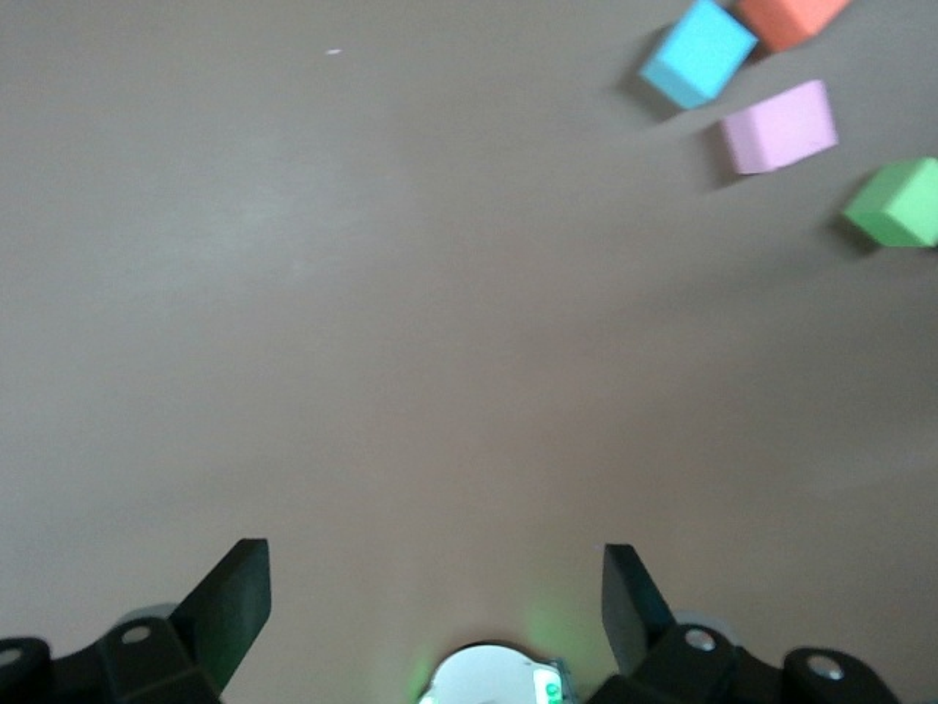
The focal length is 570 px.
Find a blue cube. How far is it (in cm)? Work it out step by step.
Position in the image: (708, 44)
Endpoints: (669, 32), (729, 79)
Span in pixels = sqrt((729 - 669)**2 + (79 - 32)**2) = 76 px
Physical span ~ 6.7 cm
Depth = focal length * physical span / span in pixels = 570 * 6.7 / 76 = 50.2 cm
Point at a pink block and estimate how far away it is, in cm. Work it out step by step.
Position in the image: (786, 128)
Endpoints: (768, 98), (795, 161)
Span in pixels = sqrt((795 - 768)**2 + (161 - 98)**2) = 69 px
Physical span ~ 6.2 cm
Depth = focal length * physical span / span in pixels = 570 * 6.2 / 69 = 51.2 cm
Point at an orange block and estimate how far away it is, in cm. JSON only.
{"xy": [783, 22], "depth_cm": 50.8}
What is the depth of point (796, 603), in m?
0.708
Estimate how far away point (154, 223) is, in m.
0.586
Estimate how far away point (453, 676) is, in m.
0.707
